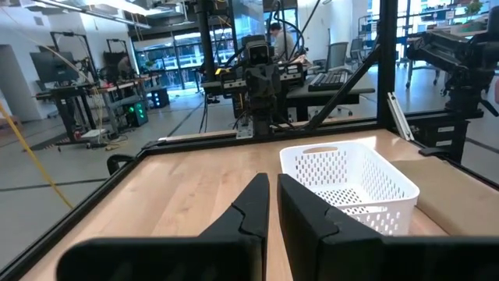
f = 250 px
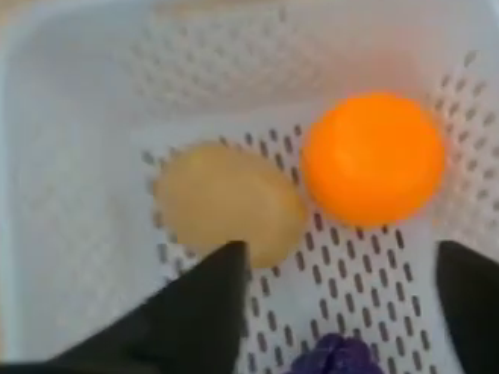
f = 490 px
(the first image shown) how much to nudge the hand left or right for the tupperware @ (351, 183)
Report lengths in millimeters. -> Right 167 millimeters.
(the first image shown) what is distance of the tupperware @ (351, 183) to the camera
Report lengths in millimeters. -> 446 millimeters.
